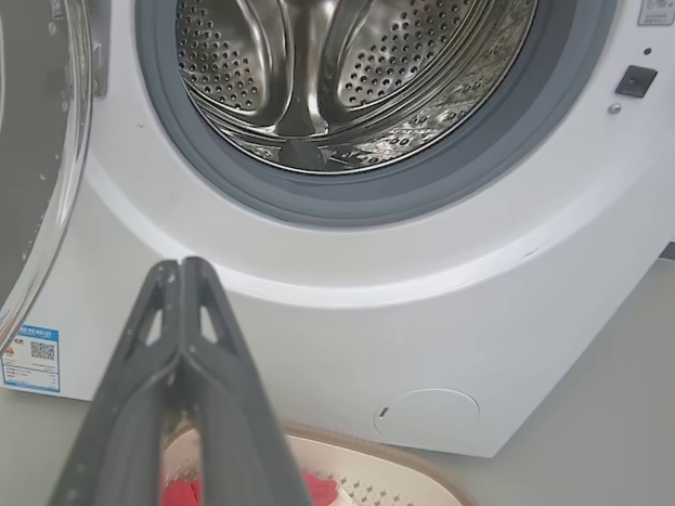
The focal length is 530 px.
Tell me the distance from the viewpoint to the spot at (431, 371). -> 0.604m
What distance separates the spot at (151, 83) from the camera? -> 0.397m
Which is closer to where the photo was taken from, the spot at (639, 167) or the spot at (358, 86)? -> The spot at (639, 167)
How far is the spot at (649, 335) from me, looking through this camera? -> 1.103m
How much further from the lens than the spot at (130, 108) is the spot at (283, 191)? -> 0.072m
